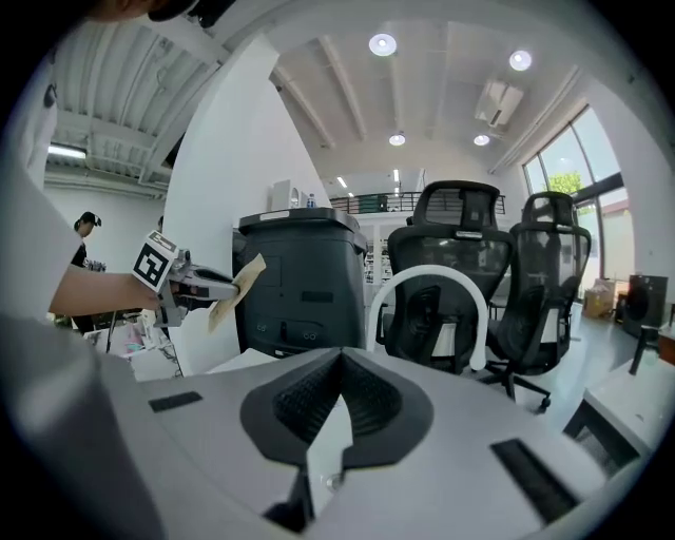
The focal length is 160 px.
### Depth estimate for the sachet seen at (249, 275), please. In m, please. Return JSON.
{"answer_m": 0.27}

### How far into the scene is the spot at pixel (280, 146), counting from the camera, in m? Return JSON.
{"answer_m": 1.96}

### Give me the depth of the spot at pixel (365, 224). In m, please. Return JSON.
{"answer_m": 5.69}

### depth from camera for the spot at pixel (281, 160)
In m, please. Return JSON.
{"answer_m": 2.01}

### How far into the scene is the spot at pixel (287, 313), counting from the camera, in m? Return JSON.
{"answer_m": 0.60}

